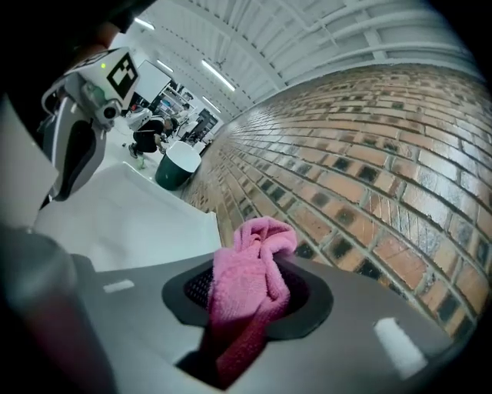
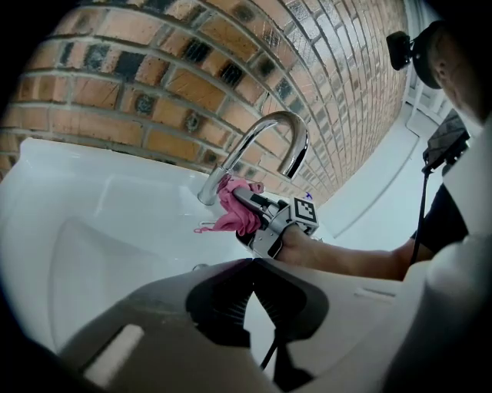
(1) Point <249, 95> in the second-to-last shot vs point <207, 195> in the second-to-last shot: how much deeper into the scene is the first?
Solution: Approximately 1.967 meters.
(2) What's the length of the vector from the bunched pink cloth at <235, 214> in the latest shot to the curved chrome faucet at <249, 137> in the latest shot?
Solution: roughly 0.155 meters
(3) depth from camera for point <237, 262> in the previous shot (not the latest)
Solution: I'd say 0.076 meters.
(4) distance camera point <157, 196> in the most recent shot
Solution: About 0.214 meters.
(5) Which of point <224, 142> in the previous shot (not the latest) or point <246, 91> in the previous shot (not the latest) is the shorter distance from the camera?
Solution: Point <224, 142> in the previous shot (not the latest), I think.
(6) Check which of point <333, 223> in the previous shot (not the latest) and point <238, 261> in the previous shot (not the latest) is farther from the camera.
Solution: The farther one is point <333, 223> in the previous shot (not the latest).
